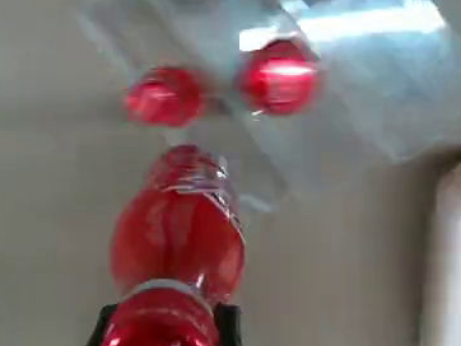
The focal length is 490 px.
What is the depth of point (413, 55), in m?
0.48
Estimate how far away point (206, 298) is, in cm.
16.0
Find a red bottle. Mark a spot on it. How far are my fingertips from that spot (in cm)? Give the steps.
Where the fingertips would meet: pixel (173, 326), depth ≈ 15.6 cm
Red bottle: pixel (177, 246), depth ≈ 17.1 cm
Ahead = object depth - fingertip depth = 17.1 - 15.6 = 1.5 cm
Right of the fingertips ≈ 0.1 cm
Down from the fingertips ≈ -2.2 cm
Total distance = √(ahead² + right² + down²) = √(1.5² + 0.1² + (-2.2)²) = 2.7 cm
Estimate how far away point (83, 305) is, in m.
0.60
